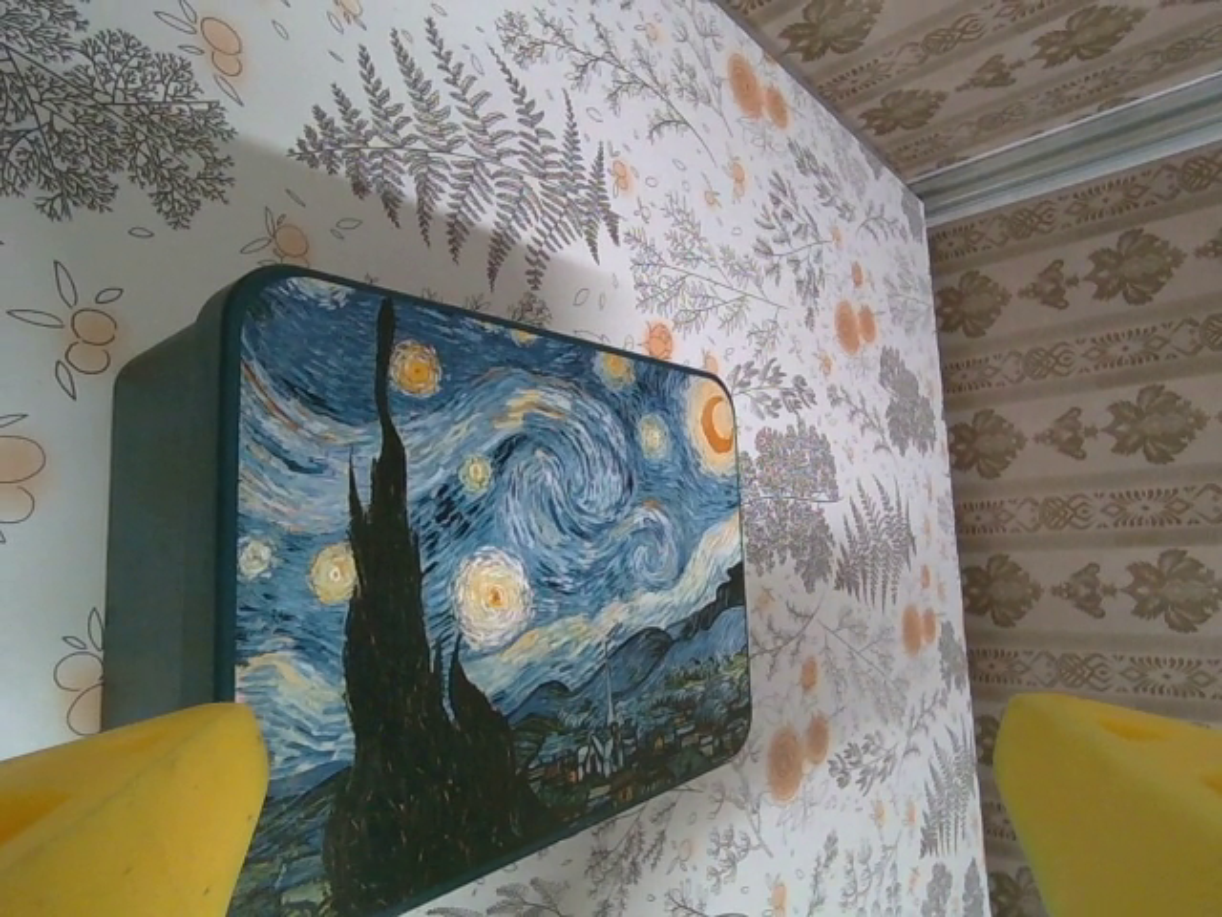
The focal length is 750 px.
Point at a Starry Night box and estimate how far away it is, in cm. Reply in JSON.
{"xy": [434, 533], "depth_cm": 16.3}
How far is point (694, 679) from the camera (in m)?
0.229
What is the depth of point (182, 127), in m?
0.203
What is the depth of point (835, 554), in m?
0.486
